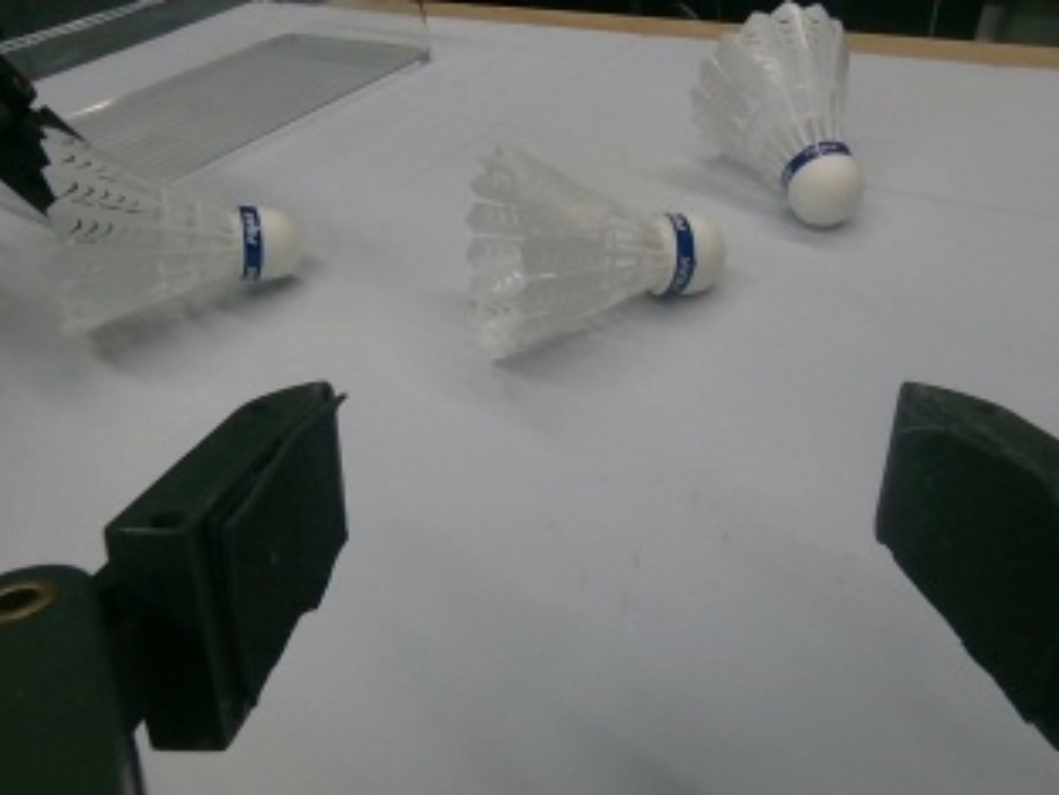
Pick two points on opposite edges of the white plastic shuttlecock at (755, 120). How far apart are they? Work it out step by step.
Real span ≈ 5.2 cm
Endpoints: (701, 126), (839, 111)
Apparent span = sqrt((839 - 701)^2 + (126 - 111)^2) = 139 px
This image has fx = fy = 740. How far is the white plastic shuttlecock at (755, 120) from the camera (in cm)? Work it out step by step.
Distance from the camera = focal length * real span / apparent span = 740 * 5.2 / 139 = 27.7 cm
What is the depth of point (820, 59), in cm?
26.8
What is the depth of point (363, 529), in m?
0.183
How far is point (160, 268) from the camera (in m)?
0.244
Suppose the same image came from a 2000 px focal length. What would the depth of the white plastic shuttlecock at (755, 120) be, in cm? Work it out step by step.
Distance from the camera = focal length * real span / apparent span = 2000 * 5.2 / 139 = 74.8 cm
